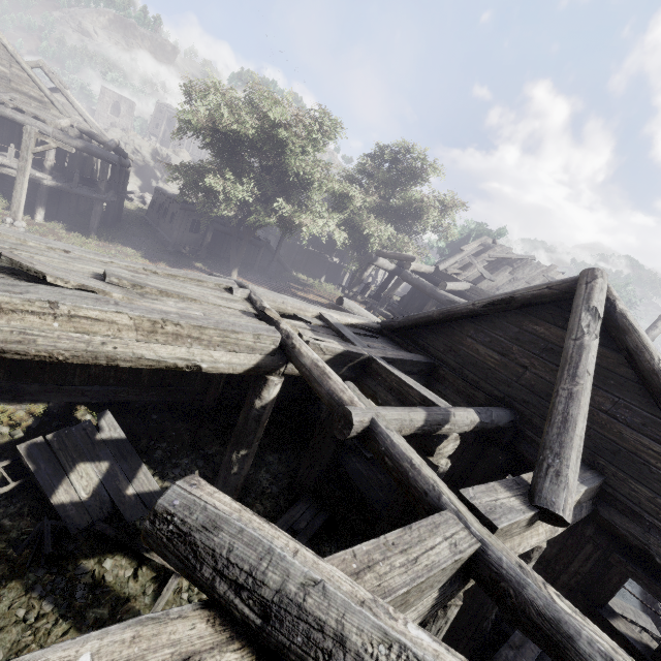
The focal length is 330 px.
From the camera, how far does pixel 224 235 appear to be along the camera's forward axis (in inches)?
1079

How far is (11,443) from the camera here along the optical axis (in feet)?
20.5

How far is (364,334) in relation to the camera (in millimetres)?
9078

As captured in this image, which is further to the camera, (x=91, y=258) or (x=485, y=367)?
(x=485, y=367)

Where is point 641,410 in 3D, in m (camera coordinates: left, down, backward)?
(-5.27, 1.35, -5.59)

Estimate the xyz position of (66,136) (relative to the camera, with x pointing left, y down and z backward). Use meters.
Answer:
(13.81, -10.13, -17.30)

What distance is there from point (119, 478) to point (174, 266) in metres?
16.0

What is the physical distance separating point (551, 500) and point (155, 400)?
7.96 m

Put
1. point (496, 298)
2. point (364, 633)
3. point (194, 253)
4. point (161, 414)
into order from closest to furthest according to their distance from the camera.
point (364, 633) → point (496, 298) → point (161, 414) → point (194, 253)

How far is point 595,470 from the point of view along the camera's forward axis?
5875 millimetres

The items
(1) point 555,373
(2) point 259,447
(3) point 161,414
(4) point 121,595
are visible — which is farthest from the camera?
(2) point 259,447

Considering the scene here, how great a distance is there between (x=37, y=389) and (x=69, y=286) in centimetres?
367

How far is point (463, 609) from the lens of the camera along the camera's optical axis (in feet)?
17.9

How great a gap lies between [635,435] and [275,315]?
6.64 metres

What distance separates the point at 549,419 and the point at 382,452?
8.02ft

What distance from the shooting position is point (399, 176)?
74.2 feet

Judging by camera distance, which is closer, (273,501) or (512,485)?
(512,485)

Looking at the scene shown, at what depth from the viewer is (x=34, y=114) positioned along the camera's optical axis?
16.7 meters

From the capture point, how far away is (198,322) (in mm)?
4914

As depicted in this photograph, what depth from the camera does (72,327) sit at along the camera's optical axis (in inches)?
161

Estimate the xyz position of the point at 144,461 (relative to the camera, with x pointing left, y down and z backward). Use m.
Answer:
(4.05, 2.84, -7.18)

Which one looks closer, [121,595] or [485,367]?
[121,595]

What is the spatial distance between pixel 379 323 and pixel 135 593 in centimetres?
836
